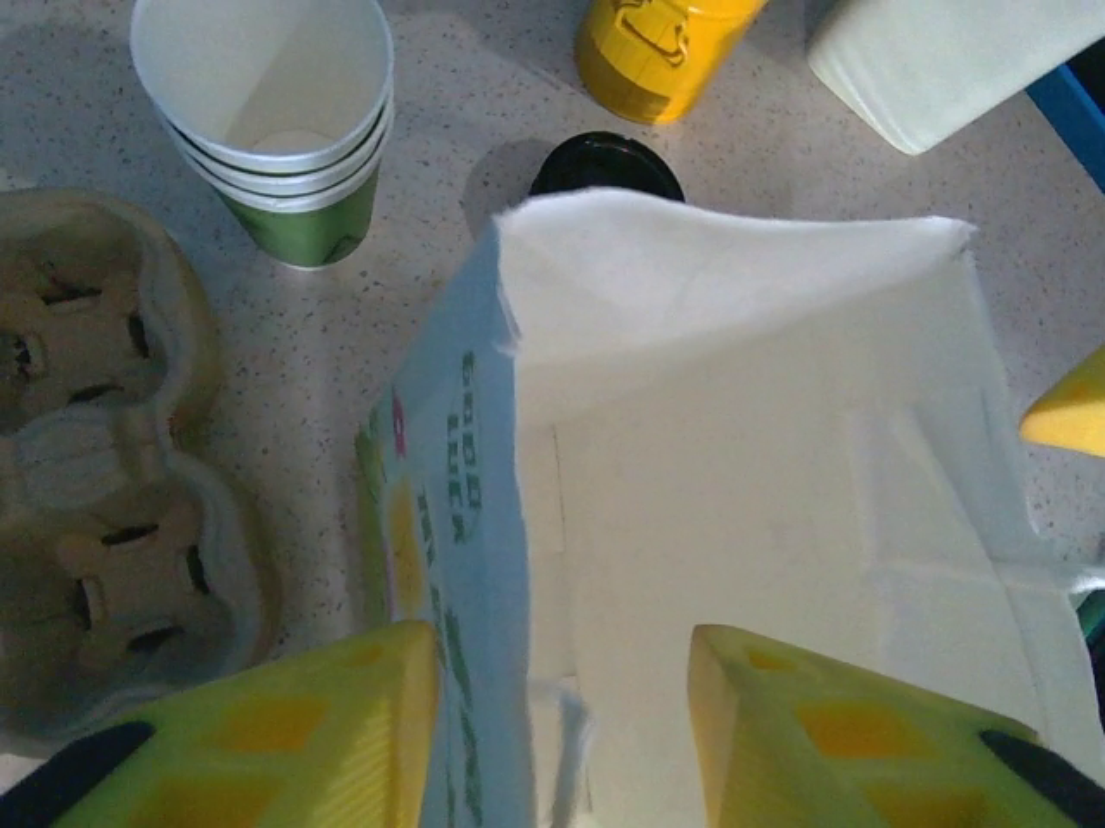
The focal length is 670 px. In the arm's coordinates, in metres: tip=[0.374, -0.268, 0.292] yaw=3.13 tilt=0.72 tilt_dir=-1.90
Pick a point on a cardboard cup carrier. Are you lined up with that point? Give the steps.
Cardboard cup carrier: at (104, 466)
Spot straight below the gripper: (428, 581)
Offset right in the image ≈ -0.131 m
Offset up in the image ≈ 0.046 m
Image right, in the arm's axes = (cos(yaw), sin(yaw)) = (cos(3.13), sin(3.13)) = (-1.000, 0.012)
Image up, in the arm's axes = (-sin(yaw), cos(yaw)) = (-0.012, -1.000)
Move = offset right × image right + offset up × image up = -0.131 × (-1.000, 0.012) + 0.046 × (-0.012, -1.000) = (0.130, -0.048) m
Target = tip + move = (0.374, -0.268) + (0.130, -0.048) = (0.504, -0.316) m
Length of the move = √(0.130² + (-0.048)²) = 0.139 m
Lined up (within 0.02 m)? 0.139 ≥ 0.02, so no
